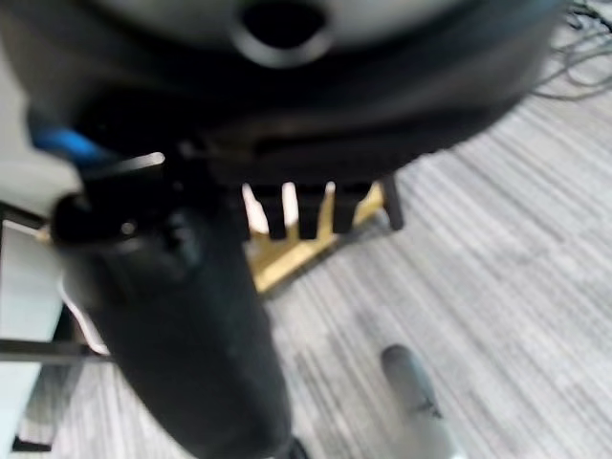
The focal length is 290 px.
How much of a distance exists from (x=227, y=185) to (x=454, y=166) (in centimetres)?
63.3

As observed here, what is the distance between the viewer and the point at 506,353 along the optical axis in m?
0.46

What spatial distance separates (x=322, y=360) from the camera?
57.0 cm

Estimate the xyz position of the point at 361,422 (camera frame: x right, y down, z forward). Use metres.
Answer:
(0.103, 0.329, 0.508)

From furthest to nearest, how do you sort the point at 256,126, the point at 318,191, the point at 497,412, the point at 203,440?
the point at 497,412 > the point at 318,191 > the point at 203,440 > the point at 256,126

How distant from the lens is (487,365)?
46.6 centimetres

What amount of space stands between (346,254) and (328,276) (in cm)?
6.2

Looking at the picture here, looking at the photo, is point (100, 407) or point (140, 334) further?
point (100, 407)

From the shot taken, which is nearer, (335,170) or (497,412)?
(335,170)

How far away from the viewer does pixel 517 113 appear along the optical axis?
57.1cm

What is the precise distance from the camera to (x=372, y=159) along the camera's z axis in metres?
0.06

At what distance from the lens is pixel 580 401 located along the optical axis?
40.6 centimetres

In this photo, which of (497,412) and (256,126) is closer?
(256,126)

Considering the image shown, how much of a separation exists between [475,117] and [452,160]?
0.62 m

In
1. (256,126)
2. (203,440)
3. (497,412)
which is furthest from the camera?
(497,412)

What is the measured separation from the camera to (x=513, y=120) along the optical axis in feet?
1.87

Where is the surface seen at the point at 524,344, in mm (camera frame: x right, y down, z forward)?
(358, 172, 458)

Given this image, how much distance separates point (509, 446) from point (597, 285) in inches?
11.33

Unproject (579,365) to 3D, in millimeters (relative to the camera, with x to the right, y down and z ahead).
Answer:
(420, 193, 422)

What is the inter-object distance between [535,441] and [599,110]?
0.58 meters

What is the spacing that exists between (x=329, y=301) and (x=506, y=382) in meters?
0.33

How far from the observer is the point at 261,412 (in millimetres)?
71

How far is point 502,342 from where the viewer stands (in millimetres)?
469
